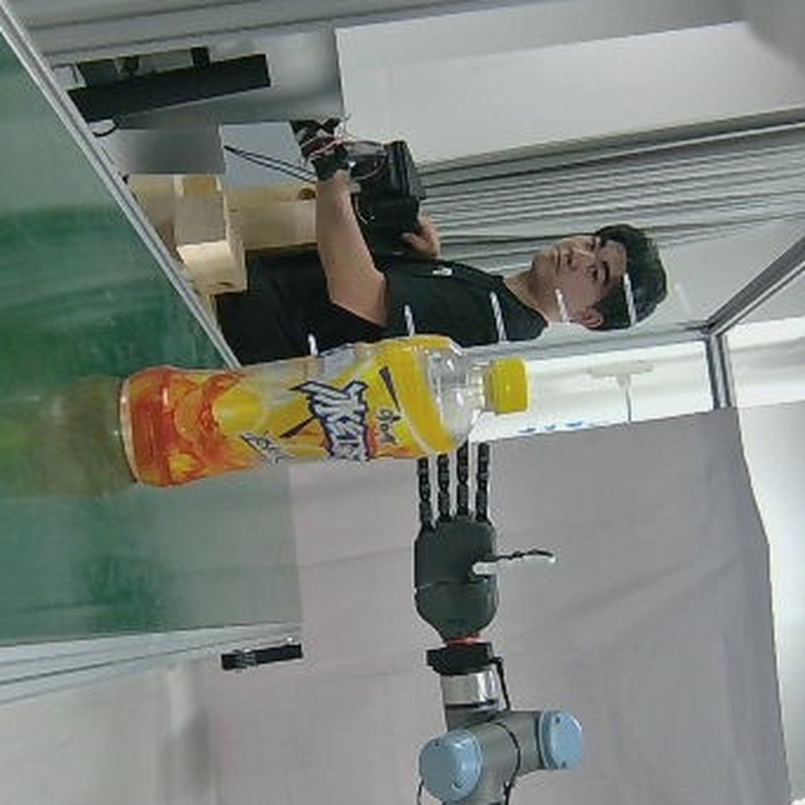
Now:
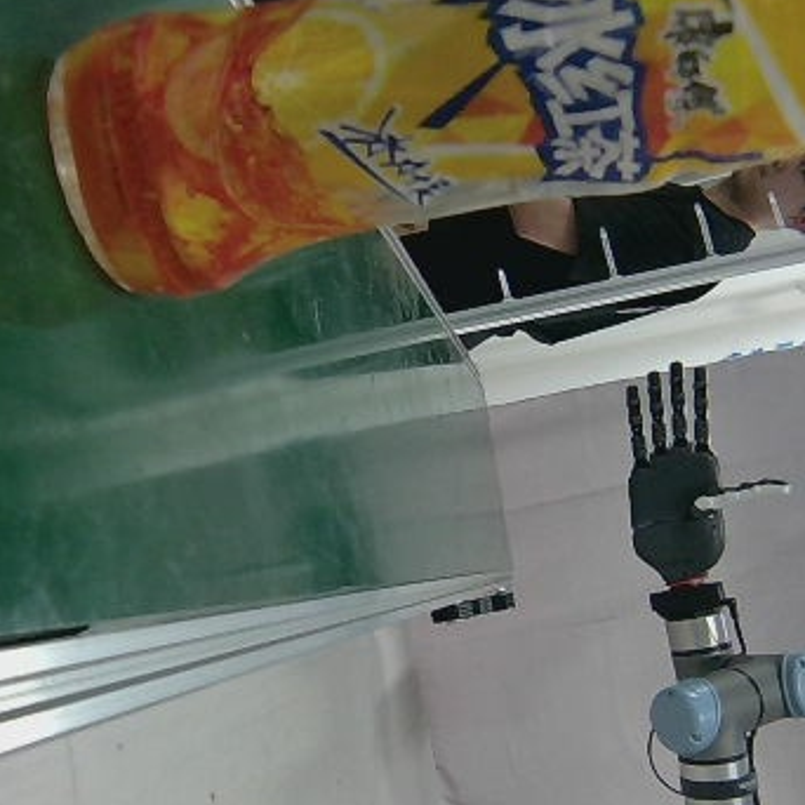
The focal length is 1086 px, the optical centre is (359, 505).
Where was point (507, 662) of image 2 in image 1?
[294, 711]
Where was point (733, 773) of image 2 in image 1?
out of view
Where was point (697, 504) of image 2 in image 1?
[474, 569]
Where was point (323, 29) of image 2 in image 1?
moved
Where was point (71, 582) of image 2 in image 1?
out of view
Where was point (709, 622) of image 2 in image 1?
[479, 679]
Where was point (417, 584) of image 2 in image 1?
[206, 629]
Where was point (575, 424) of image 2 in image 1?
[371, 488]
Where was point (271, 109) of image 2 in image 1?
moved
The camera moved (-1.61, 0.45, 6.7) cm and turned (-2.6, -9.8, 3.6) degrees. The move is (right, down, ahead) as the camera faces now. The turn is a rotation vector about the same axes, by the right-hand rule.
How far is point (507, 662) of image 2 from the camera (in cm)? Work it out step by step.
Match in image 1: (294, 711)
Lens distortion: small
Without the rotation = (294, 711) rotated by (2.6, 9.8, -3.6) degrees = (492, 659)
Parallax in x = 492 − 507 = -15 px
Pixels from centre = 492 − 359 = 133 px
Depth = (focal length × move right − pixels from centre × move ahead) ÷ parallax = (1086 × (-1.61) − 133 × 6.7) ÷ (-15) = (-1748.46 − 891.1) ÷ (-15) = -2639.56 ÷ (-15) = 176.0 cm
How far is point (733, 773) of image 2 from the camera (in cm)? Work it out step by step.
Match in image 1: out of view, so can't triangulate
Depth ≈ 118.5 cm
